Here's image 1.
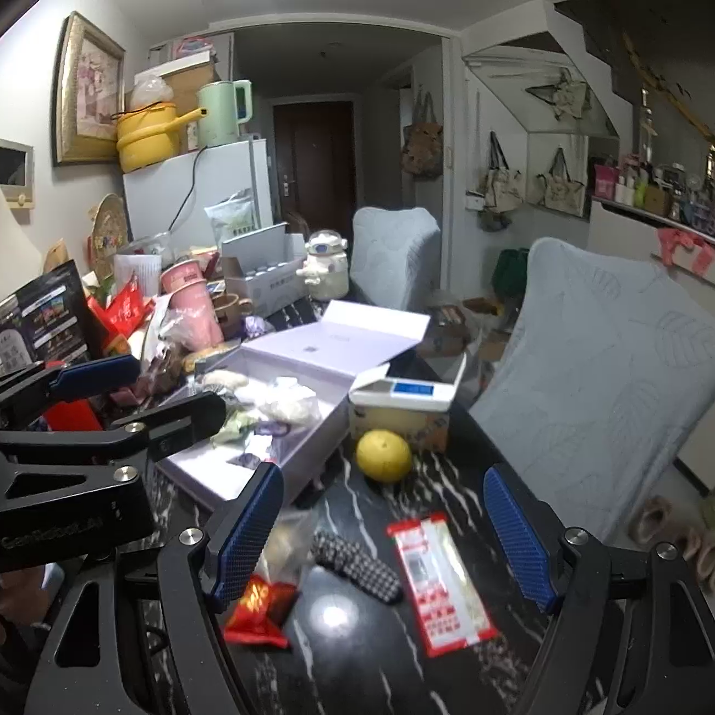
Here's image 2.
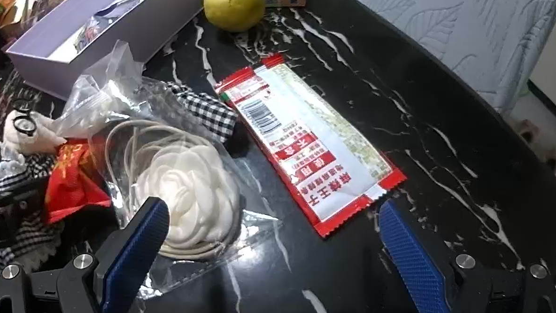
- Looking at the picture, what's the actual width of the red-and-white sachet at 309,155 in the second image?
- Approximately 52 mm.
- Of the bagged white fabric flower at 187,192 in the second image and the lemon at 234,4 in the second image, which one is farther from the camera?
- Probably the lemon.
